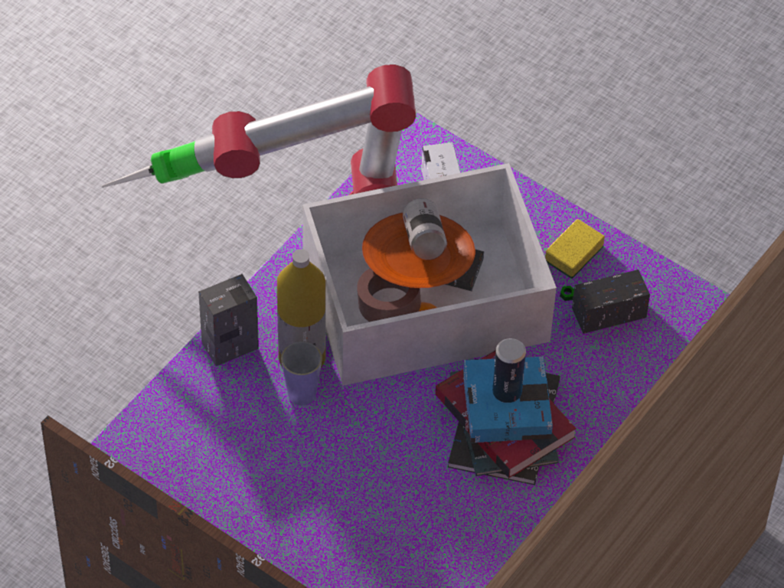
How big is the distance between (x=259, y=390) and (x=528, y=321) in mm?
512

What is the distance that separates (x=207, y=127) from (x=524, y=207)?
1.405 m

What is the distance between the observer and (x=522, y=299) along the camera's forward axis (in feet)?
16.387

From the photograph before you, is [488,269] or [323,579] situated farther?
[488,269]

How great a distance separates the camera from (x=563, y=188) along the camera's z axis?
6.231m

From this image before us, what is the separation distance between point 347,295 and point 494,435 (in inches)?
17.84

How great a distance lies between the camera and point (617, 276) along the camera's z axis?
5129mm

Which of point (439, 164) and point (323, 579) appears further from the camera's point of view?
point (439, 164)

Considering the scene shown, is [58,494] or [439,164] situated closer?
[58,494]

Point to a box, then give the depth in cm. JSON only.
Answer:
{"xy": [505, 416], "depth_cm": 491.3}

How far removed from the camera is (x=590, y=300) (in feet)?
16.714

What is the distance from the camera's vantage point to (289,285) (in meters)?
4.878

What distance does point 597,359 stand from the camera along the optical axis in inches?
201.12

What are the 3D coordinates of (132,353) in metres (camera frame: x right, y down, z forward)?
(-0.560, 0.128, 5.940)

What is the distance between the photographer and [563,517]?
430.6 cm

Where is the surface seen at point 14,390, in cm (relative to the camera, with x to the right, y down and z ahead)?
(-80.8, 20.7, 587.6)

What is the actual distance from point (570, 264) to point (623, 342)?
0.186 metres

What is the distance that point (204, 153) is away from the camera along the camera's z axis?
16.484 ft
